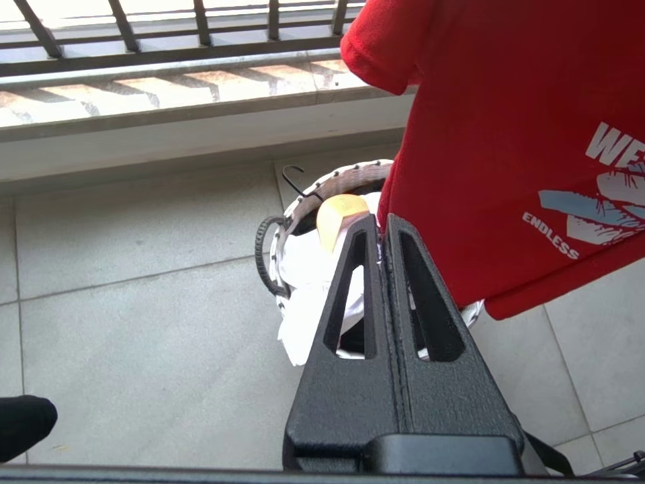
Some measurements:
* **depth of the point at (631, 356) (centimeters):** 105
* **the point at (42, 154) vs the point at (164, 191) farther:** point at (164, 191)
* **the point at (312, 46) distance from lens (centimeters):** 85
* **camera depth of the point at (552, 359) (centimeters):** 102
